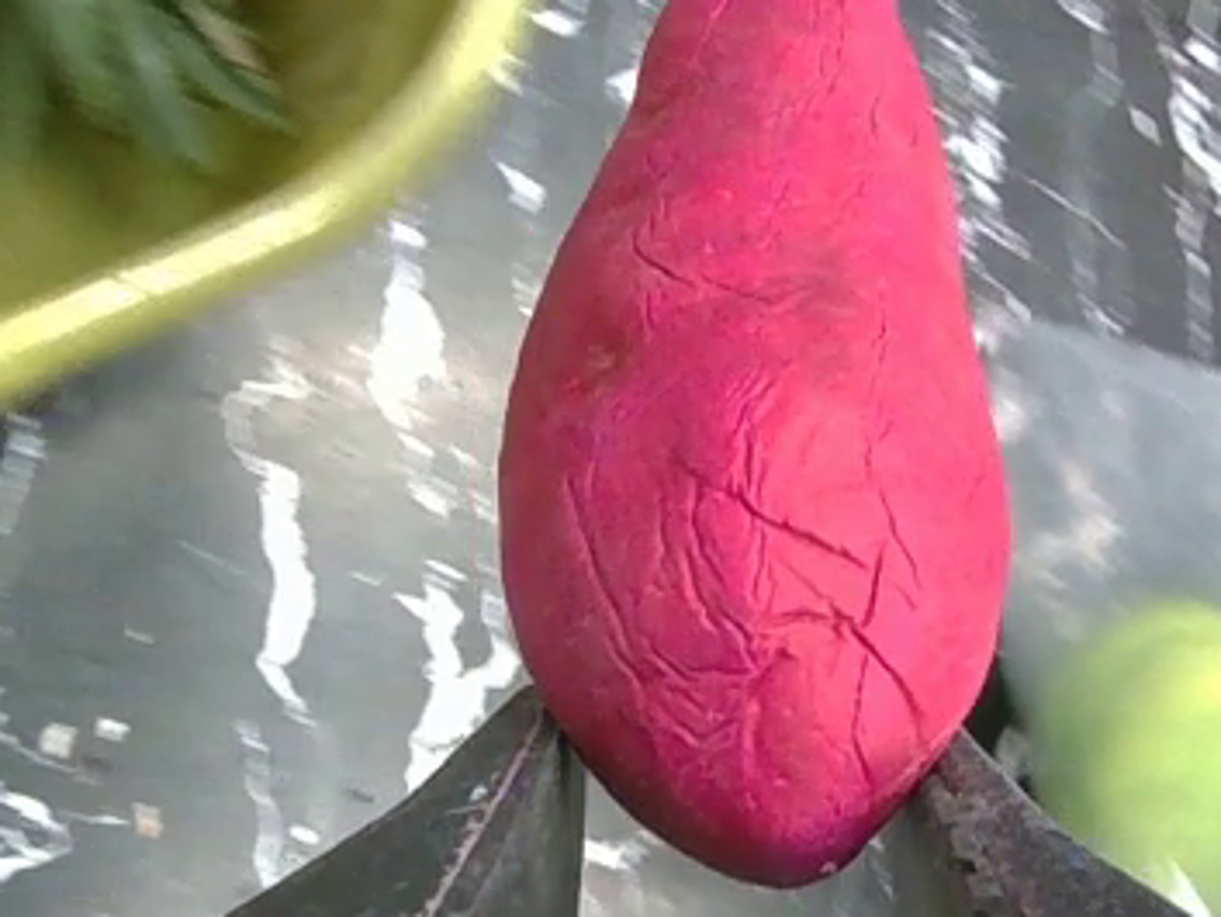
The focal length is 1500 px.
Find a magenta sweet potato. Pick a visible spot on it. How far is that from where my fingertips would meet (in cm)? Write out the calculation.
Where the fingertips would meet: pixel (735, 715), depth ≈ 14.9 cm
Magenta sweet potato: pixel (745, 468), depth ≈ 11.6 cm
Forward = object depth - fingertip depth = 11.6 - 14.9 = -3.3 cm
Right of the fingertips ≈ 0.1 cm
Down from the fingertips ≈ -2.3 cm
Total distance = sqrt(forward^2 + right^2 + down^2) = sqrt((-3.3)^2 + 0.1^2 + (-2.3)^2) = 4.0 cm
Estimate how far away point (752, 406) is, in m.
0.118
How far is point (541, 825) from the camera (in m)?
0.117
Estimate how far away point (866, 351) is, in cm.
12.4
